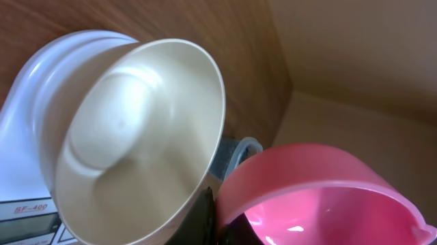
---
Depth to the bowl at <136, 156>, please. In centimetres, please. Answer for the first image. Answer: Approx. 23.8 cm.
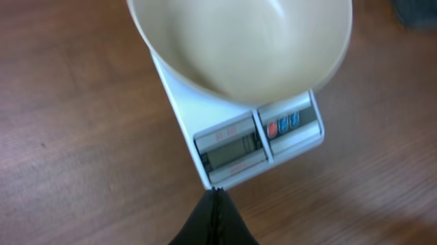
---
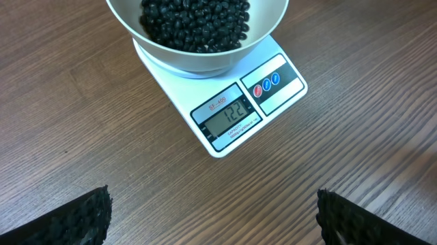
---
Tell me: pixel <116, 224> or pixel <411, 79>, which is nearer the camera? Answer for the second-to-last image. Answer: Pixel <116, 224>.
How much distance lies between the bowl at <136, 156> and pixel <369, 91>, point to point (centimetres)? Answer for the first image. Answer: Approx. 73.8 cm.
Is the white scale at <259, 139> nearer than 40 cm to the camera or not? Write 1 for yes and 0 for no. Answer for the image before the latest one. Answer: 1
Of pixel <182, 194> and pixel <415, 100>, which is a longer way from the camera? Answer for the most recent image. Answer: Pixel <415, 100>.
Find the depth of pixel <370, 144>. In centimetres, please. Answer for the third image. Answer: Approx. 28.8 cm.
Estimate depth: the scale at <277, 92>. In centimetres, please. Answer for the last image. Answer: Approx. 27.0 cm.
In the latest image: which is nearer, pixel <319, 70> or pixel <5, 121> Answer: Pixel <5, 121>.
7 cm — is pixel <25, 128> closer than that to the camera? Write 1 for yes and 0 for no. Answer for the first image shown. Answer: 0
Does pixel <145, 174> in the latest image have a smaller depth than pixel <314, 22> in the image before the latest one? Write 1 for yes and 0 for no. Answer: 0
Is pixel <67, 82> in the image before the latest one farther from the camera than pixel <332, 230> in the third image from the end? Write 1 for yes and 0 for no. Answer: 1
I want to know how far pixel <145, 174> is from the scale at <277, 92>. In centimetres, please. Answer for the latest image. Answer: Approx. 18.2 cm.
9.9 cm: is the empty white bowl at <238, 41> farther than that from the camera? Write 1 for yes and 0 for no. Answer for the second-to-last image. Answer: 1
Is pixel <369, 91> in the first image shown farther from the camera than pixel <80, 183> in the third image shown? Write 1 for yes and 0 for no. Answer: 1
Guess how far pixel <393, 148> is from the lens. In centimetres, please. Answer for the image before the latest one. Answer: Approx. 29.5 cm.
